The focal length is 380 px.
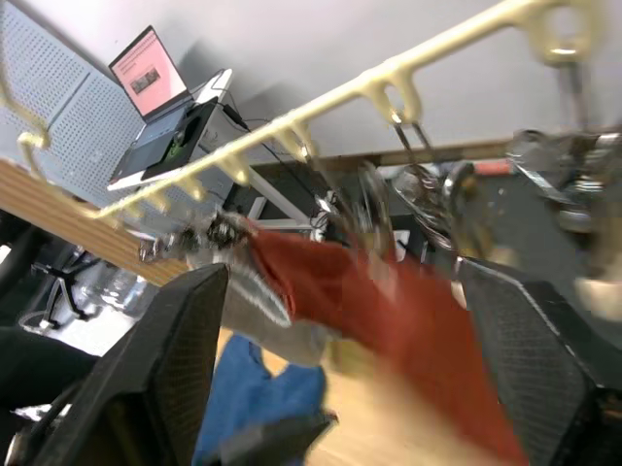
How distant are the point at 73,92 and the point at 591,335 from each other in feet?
6.077

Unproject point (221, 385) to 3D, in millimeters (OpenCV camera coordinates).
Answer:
(-107, 187, 452)

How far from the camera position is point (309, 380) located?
0.381 metres

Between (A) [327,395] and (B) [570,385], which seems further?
(A) [327,395]

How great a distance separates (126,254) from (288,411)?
11.10 inches

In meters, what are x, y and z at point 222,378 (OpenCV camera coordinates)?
(-0.107, 0.180, 0.458)

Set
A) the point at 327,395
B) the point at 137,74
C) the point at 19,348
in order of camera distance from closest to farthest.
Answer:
the point at 327,395, the point at 19,348, the point at 137,74

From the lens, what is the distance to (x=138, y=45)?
123.4 cm

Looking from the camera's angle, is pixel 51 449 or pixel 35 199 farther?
pixel 35 199

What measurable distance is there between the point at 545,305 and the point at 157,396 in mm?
72

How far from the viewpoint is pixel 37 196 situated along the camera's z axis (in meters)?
0.409

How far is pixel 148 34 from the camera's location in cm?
117.4

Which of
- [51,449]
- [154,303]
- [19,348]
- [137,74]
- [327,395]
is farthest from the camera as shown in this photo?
[137,74]

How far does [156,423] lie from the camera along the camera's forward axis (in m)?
0.065

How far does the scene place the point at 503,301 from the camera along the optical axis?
83 millimetres

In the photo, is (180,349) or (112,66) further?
(112,66)

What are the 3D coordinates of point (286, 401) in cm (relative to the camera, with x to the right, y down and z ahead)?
(-2.4, 17.6, 38.6)

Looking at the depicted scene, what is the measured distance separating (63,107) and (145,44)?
54.2 centimetres

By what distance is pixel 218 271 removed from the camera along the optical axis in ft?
0.325

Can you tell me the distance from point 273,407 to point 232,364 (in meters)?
0.090

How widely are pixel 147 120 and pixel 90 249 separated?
1.198 m

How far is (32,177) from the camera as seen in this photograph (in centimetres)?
40.5

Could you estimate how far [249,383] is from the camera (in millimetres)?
430
